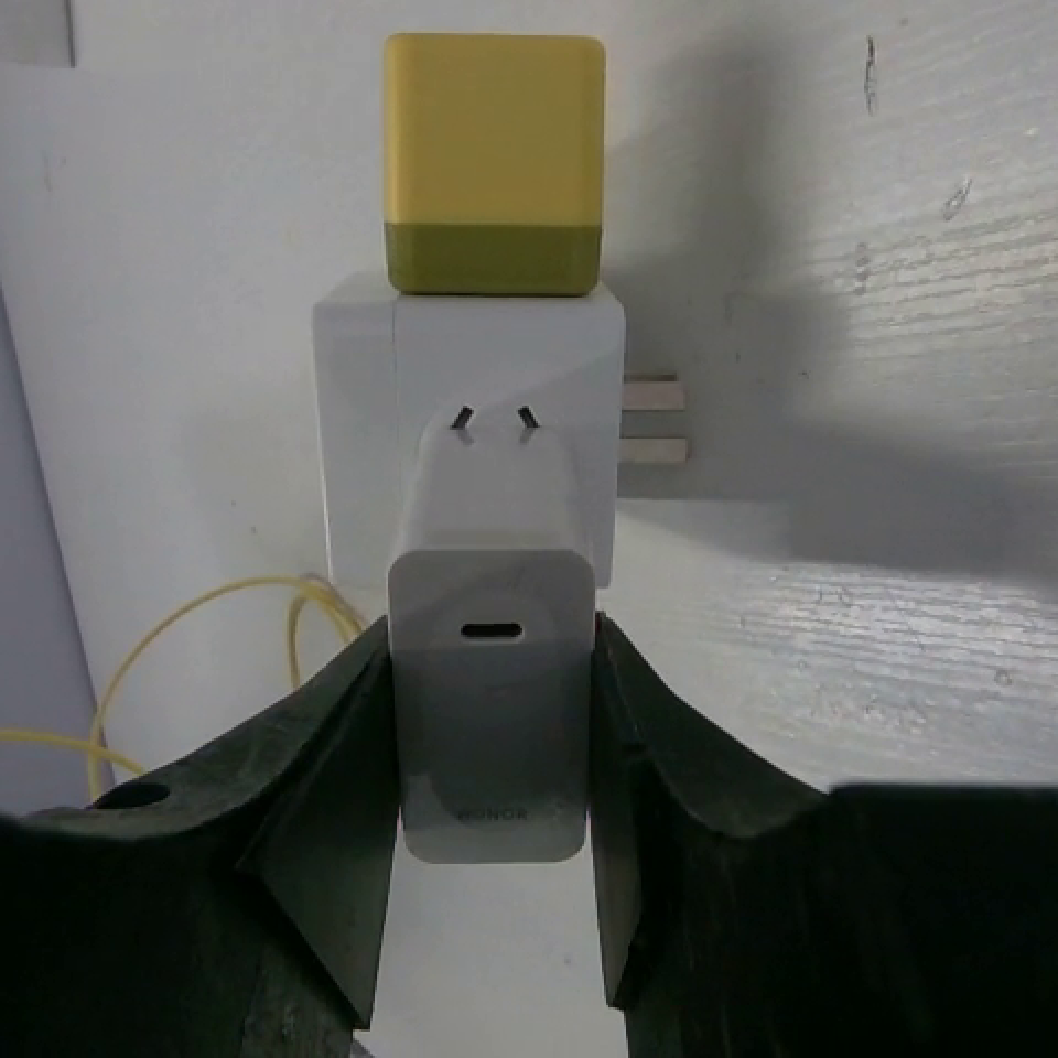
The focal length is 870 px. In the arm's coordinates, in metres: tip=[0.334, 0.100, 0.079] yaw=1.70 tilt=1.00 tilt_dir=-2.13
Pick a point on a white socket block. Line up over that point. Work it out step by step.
White socket block: pixel (402, 362)
Where the gripper would land: (751, 545)
Gap right in the picture: about -0.030 m
Gap up in the picture: about 0.043 m
Picture right, in the arm's axes = (cos(yaw), sin(yaw)) = (cos(1.70), sin(1.70)) = (-0.129, 0.992)
Picture up, in the arm's axes = (-sin(yaw), cos(yaw)) = (-0.992, -0.129)
Move = gap right * picture right + gap up * picture up = -0.030 * (-0.129, 0.992) + 0.043 * (-0.992, -0.129) = (-0.039, -0.035) m
New position = tip + move = (0.334, 0.100) + (-0.039, -0.035) = (0.295, 0.065) m
Distance to move = sqrt((-0.039)^2 + (-0.035)^2) = 0.052 m
Already lined up (within 0.02 m)? 0.052 >= 0.02, so no
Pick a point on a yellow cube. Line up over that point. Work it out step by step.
Yellow cube: pixel (494, 120)
Where the gripper would land: (751, 545)
Gap right in the picture: about -0.022 m
Gap up in the picture: about 0.085 m
Picture right, in the arm's axes = (cos(yaw), sin(yaw)) = (cos(1.70), sin(1.70)) = (-0.129, 0.992)
Picture up, in the arm's axes = (-sin(yaw), cos(yaw)) = (-0.992, -0.129)
Move = gap right * picture right + gap up * picture up = -0.022 * (-0.129, 0.992) + 0.085 * (-0.992, -0.129) = (-0.081, -0.033) m
New position = tip + move = (0.334, 0.100) + (-0.081, -0.033) = (0.253, 0.067) m
Distance to move = sqrt((-0.081)^2 + (-0.033)^2) = 0.087 m
Already lined up (within 0.02 m)? 0.087 >= 0.02, so no
